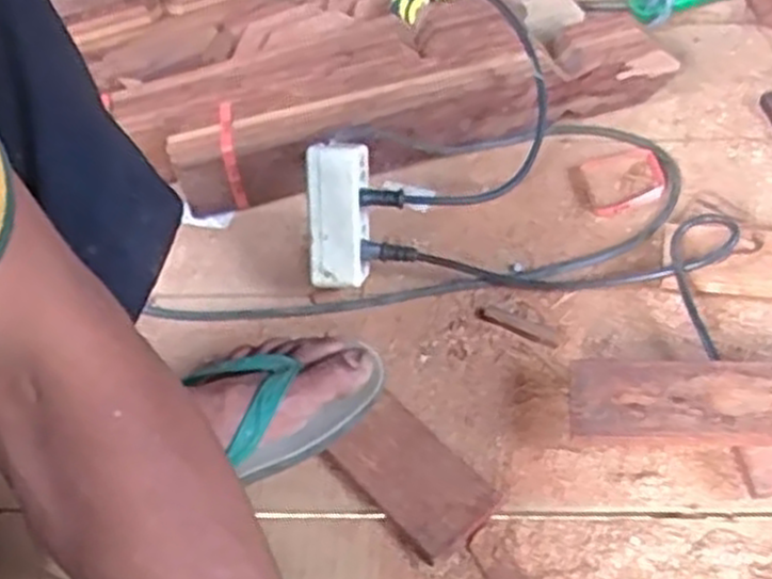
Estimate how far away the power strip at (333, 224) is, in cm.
66.1
